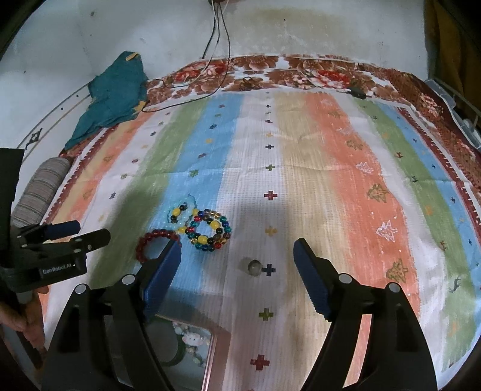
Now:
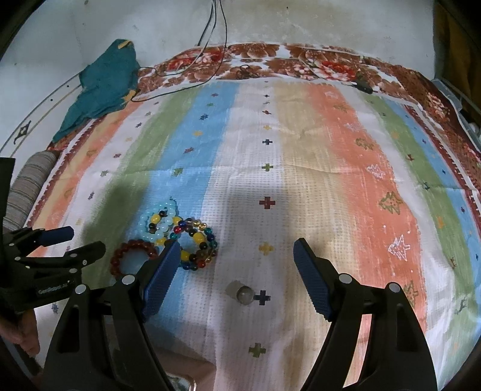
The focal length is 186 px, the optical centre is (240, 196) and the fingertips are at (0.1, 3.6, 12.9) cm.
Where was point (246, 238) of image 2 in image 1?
[254, 223]
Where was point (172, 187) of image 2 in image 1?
[189, 186]
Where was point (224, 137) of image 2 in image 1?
[232, 143]
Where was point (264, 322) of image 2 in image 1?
[270, 290]
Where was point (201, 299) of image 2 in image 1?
[218, 274]
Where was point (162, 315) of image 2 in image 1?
[183, 290]
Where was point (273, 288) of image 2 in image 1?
[277, 261]
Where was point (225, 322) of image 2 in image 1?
[238, 292]
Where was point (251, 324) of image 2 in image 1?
[260, 292]
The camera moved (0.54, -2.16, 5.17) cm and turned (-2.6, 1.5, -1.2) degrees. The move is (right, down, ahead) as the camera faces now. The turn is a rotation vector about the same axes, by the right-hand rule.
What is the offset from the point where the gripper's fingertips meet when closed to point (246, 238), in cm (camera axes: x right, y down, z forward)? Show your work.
Same point in image 1: (254, 223)
Lens distortion: small
Corrected for the turn = (254, 223) rotated by (2.6, -1.5, 1.2) degrees = (249, 215)
Shift in y = 215 − 238 = -23 px
Pixels from centre = 215 − 196 = 19 px
Depth = (focal length × move down − pixels from centre × move ahead) ÷ shift = (186 × (-2.16) − 19 × 5.17) ÷ (-23) = (-401.76 − 98.23) ÷ (-23) = -499.99 ÷ (-23) = 21.7 cm
Right of the camera = (x − centre x) × depth ÷ focal length = (246 − 240) × 21.7 ÷ 186 = 0.7 cm
Down from the camera = (y − centre y) × depth ÷ focal length = (238 − 196) × 21.7 ÷ 186 = 4.9 cm
From the fingertips = (right, down, depth) − fingertips = (0.7, 4.9, 21.7) − (0.1, 3.6, 12.9) = (0.6, 1.3, 8.8) cm
Would closing now pinch that exact spot? no
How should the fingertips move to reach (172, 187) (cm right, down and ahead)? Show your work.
Same point in image 1: (189, 186)
Lens distortion: too large to triangulate
Estimated depth ≈ 27.1 cm
Right of the camera ≈ -10.5 cm
Down from the camera ≈ -1.4 cm
From the fingertips = (right, down, depth) − fingertips = (-10.5, -1.4, 27.1) − (0.1, 3.6, 12.9) = (-10.6, -5.0, 14.2) cm
Would closing now pinch that exact spot? no
